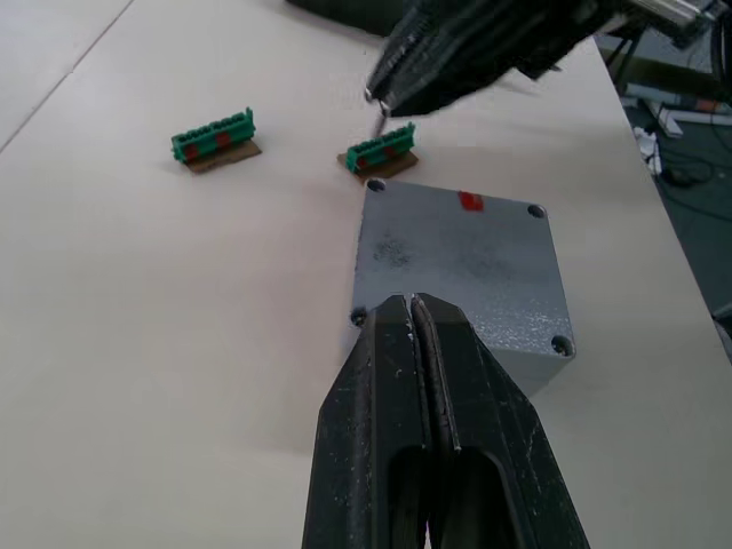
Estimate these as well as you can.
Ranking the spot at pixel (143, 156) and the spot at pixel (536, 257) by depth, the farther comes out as the spot at pixel (143, 156).
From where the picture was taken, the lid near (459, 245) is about 16.0 centimetres away.
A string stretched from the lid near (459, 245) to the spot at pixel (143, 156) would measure 17.6 centimetres.
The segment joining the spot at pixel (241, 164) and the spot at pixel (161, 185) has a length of 4.2 centimetres.
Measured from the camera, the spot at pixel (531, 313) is 15.0 centimetres away.
